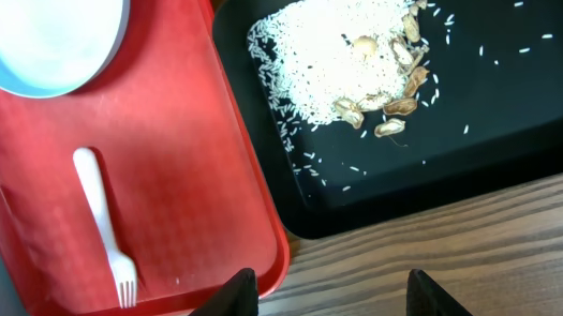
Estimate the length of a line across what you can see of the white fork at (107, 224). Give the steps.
Actual size: about 16.4 cm
Endpoints: (83, 148), (133, 305)
Size in pixels = sqrt((133 - 83)^2 + (305 - 148)^2) = 165 px
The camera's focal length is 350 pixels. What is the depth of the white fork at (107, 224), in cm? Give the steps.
Depth = focal length * actual size / size in pixels = 350 * 16.4 / 165 = 34.8 cm
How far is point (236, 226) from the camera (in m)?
0.315
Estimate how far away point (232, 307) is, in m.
0.071
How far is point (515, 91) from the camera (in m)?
0.257
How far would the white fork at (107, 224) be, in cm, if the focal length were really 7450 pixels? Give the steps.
Depth = focal length * actual size / size in pixels = 7450 * 16.4 / 165 = 740.5 cm
